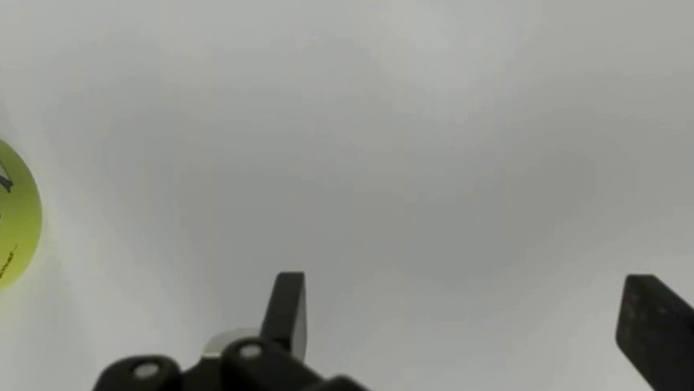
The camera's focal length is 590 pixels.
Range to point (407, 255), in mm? 273 mm.
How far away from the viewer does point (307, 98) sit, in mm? 273 mm.
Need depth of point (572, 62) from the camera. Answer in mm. 265 mm.
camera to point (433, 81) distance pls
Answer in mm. 269 mm.
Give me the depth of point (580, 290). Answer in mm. 268 mm.
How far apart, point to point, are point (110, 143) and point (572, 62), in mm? 216 mm.
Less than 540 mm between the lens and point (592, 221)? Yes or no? Yes.
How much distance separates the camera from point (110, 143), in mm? 281 mm.
